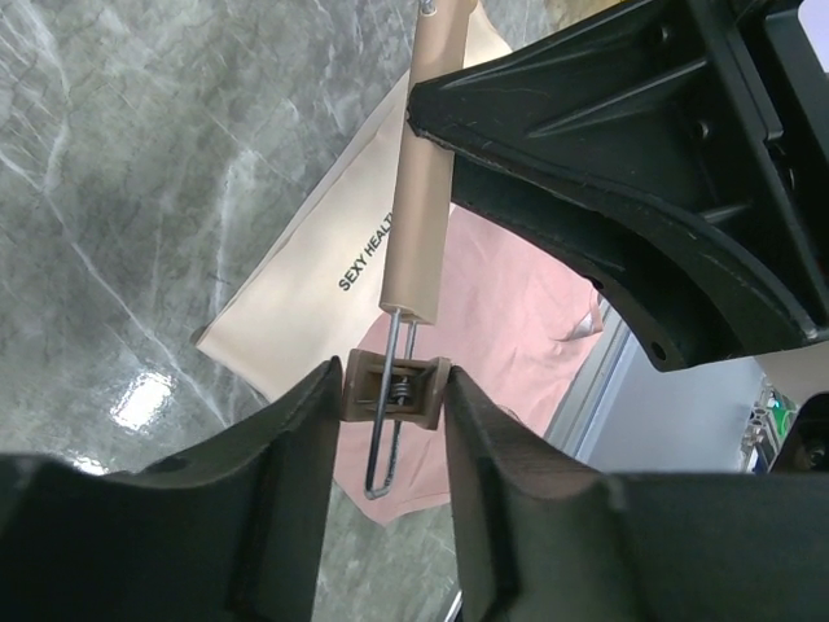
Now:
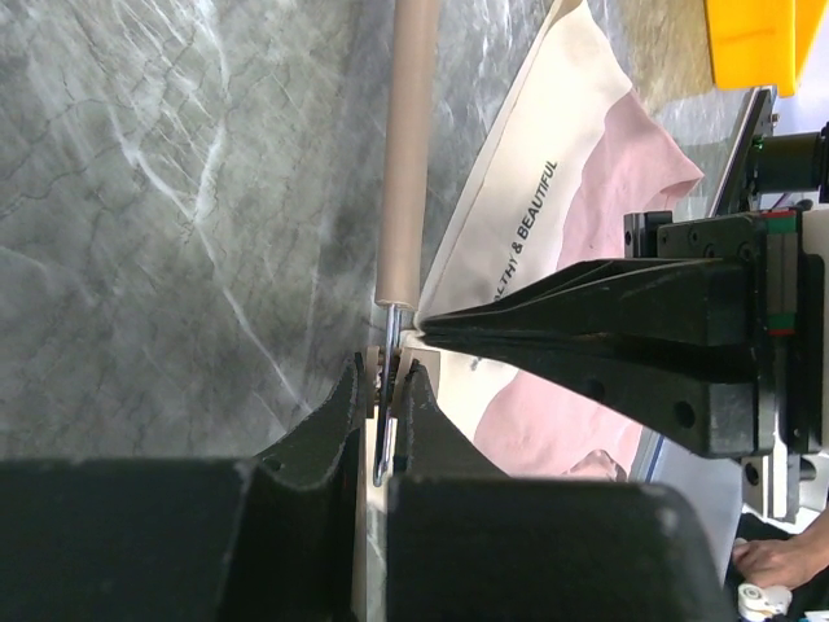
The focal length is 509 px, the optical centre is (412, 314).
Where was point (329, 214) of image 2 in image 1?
[170, 190]
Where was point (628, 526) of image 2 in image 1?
on the gripper
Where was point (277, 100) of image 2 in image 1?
[115, 103]
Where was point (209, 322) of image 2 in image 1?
[60, 267]
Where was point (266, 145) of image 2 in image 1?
[106, 137]
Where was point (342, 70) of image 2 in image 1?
[177, 79]
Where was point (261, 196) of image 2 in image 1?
[103, 175]
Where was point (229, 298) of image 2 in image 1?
[78, 250]
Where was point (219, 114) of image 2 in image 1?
[62, 115]
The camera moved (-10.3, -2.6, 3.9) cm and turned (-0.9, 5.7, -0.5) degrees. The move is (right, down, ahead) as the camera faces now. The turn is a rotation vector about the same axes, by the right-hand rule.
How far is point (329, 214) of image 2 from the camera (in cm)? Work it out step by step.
Match in image 1: (170, 190)
Lens distortion: small
With the camera's turn undone = (170, 190) rotated by (0.9, -5.7, 0.5) degrees = (105, 172)
Parallax in x = 105 - 329 = -224 px
Pixels from centre = 105 - 412 = -307 px
Depth = (focal length * move right - pixels from centre * move ahead) / parallax = (509 * (-10.3) - (-307) * 3.9) / (-224) = (-5242.7 - (-1197.3)) / (-224) = -4045.4 / (-224) = 18.1 cm
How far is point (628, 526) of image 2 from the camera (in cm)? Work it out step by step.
Match in image 1: it moves with the camera, so can't triangulate
Depth: about 3.0 cm
